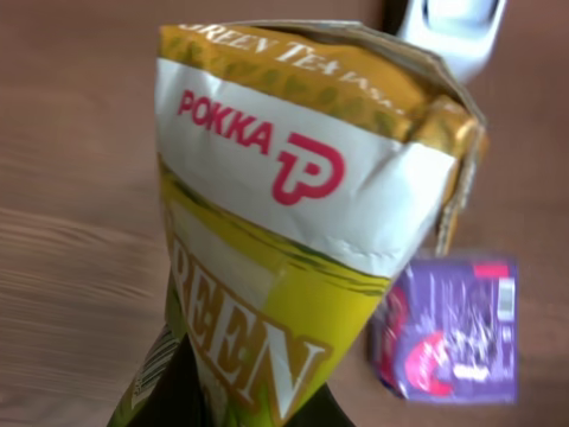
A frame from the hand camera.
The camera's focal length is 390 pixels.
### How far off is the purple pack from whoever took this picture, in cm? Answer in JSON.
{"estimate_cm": 33.8}

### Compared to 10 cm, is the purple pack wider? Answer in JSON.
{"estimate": true}

